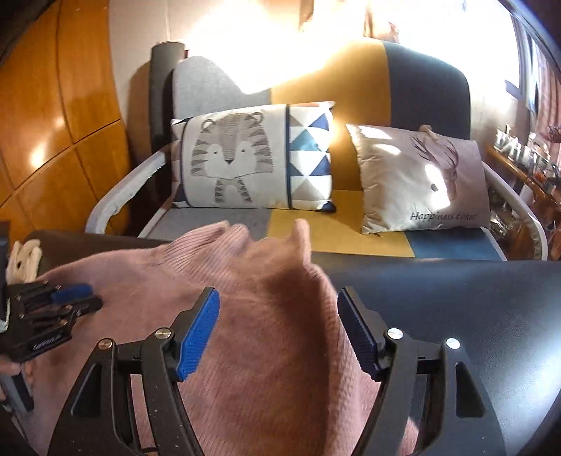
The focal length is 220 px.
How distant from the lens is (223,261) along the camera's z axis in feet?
0.646

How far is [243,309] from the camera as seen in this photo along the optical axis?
16.1 cm

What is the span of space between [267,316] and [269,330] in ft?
0.041

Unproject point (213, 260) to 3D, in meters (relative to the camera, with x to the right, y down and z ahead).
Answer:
(-0.060, 0.024, 0.195)

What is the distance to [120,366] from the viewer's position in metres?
0.053

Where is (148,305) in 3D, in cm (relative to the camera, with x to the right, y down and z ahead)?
(-11.1, 6.2, 15.6)

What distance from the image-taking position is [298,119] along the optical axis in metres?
0.530

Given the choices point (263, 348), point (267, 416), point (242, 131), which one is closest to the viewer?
point (267, 416)

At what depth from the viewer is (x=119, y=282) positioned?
0.163 metres

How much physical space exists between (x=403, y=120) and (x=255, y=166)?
57.3 centimetres

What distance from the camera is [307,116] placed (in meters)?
0.532

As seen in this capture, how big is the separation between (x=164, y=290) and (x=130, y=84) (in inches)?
49.53

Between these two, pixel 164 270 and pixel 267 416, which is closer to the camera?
pixel 267 416

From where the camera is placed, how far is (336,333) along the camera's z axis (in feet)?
0.388

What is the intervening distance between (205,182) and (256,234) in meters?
0.220

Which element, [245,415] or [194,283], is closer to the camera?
[245,415]

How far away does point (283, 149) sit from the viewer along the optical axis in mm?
543

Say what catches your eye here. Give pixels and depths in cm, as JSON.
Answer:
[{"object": "grey-and-mustard sofa", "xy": [351, 70], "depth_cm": 54.5}]
